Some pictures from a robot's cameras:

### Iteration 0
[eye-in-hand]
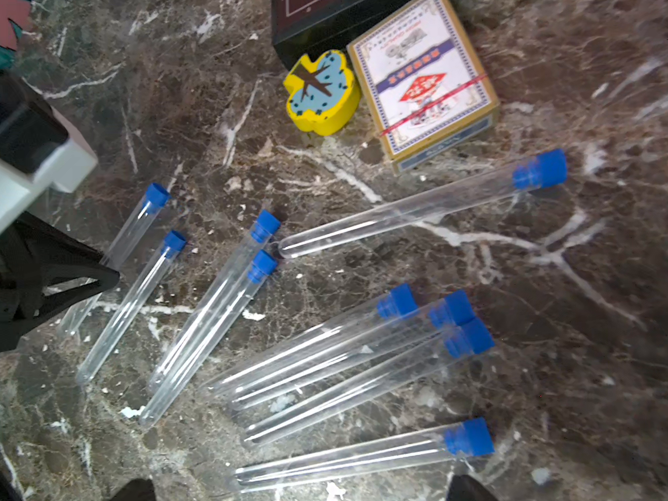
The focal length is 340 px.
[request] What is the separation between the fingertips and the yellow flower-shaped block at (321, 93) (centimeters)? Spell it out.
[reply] twenty-three centimetres
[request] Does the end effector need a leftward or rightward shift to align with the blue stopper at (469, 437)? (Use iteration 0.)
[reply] right

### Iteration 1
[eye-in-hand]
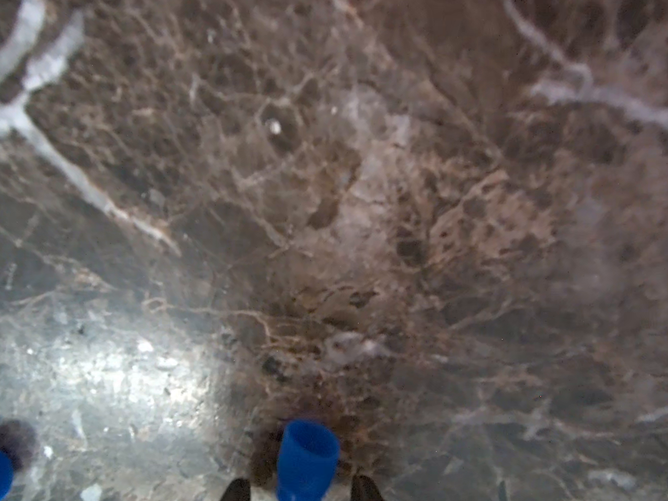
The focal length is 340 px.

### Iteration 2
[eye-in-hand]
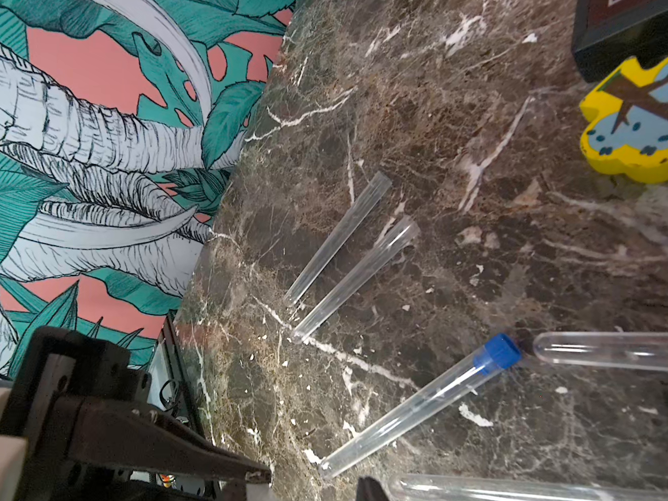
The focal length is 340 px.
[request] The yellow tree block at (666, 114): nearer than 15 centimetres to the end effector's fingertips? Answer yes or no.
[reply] no
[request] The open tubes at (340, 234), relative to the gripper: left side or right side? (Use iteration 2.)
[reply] right
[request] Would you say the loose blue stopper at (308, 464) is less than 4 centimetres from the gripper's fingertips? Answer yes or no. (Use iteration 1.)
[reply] yes

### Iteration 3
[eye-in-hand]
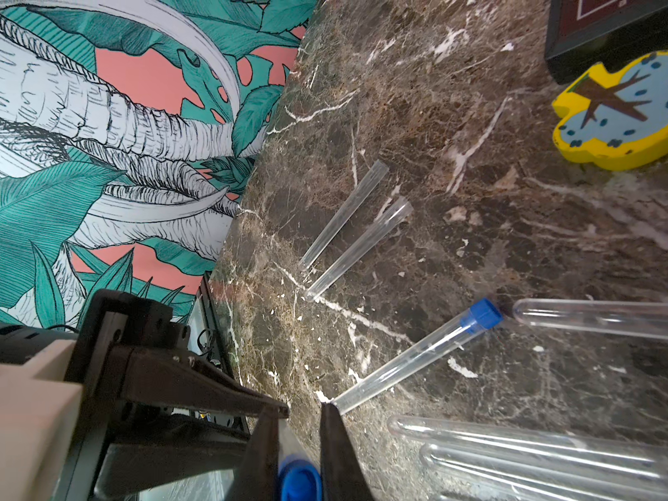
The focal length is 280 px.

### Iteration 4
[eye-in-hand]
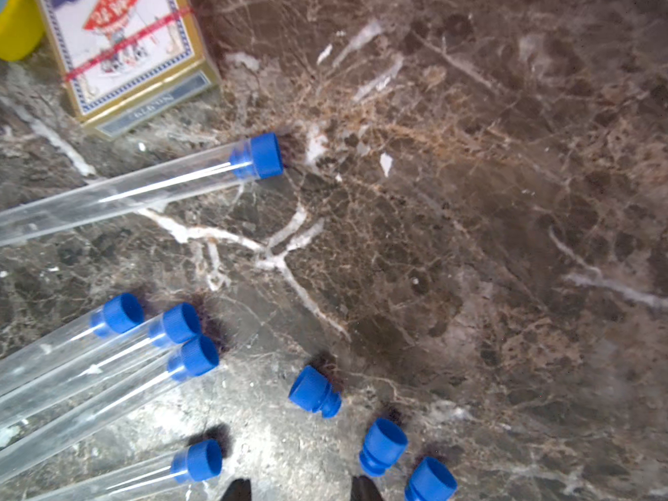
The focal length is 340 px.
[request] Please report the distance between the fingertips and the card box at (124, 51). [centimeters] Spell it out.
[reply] sixteen centimetres
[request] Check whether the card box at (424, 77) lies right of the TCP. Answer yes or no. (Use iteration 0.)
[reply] yes
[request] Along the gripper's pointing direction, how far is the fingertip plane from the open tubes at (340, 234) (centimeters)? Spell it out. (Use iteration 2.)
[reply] twenty-five centimetres
